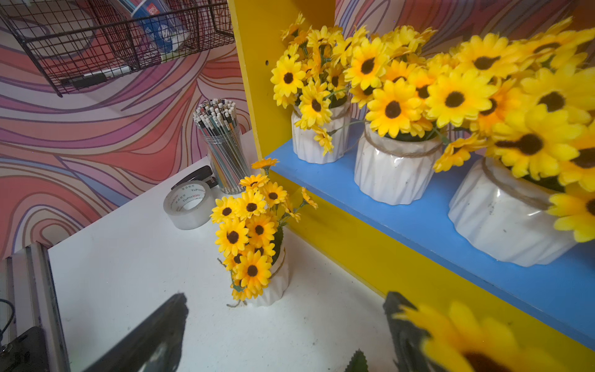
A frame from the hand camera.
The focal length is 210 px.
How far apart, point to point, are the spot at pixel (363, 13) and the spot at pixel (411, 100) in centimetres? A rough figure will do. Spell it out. forty-seven centimetres
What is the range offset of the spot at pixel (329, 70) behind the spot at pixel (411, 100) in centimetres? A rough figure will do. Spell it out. eight centimetres
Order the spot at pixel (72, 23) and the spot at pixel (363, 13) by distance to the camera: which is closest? the spot at pixel (72, 23)
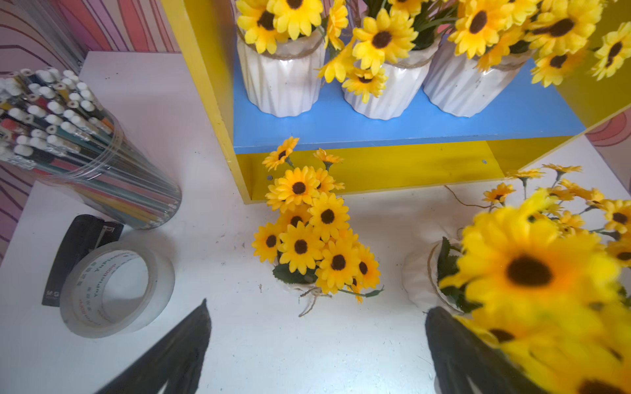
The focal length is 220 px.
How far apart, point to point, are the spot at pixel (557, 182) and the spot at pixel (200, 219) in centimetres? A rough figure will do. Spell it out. fifty-one centimetres
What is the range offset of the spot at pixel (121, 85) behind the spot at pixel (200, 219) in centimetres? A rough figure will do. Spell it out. eight centimetres
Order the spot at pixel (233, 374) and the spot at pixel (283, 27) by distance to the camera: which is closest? the spot at pixel (283, 27)
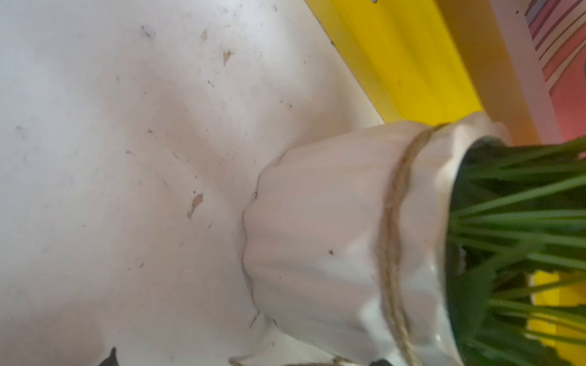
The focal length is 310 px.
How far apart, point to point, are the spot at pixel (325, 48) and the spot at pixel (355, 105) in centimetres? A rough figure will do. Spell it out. four centimetres
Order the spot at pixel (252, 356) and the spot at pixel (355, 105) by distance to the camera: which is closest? the spot at pixel (252, 356)
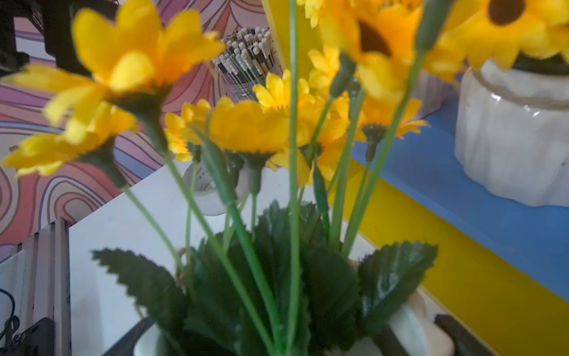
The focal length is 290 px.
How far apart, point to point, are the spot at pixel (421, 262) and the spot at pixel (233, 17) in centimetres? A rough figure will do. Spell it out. sixty-one centimetres
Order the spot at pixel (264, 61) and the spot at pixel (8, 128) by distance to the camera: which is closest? the spot at pixel (264, 61)
